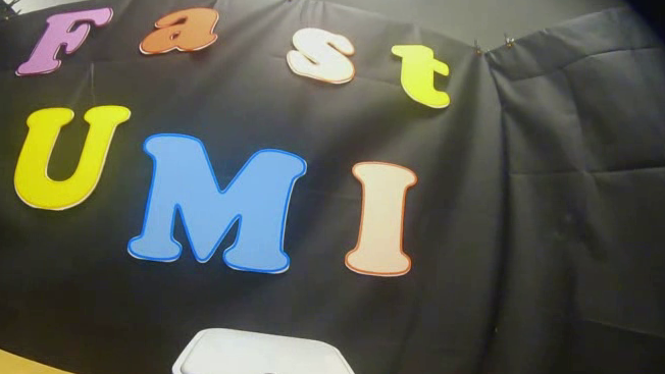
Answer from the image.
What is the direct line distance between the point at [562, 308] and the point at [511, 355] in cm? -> Just about 19.4cm.
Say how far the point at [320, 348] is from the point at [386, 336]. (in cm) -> Best guess: 34.9cm.
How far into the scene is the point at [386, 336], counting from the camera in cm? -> Approximately 69.3cm.
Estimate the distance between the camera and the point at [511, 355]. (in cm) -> About 63.3cm from the camera.
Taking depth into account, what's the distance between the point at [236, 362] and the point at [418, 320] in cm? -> It comes to 54.5cm.
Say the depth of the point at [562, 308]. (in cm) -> Depth: 58.6cm.
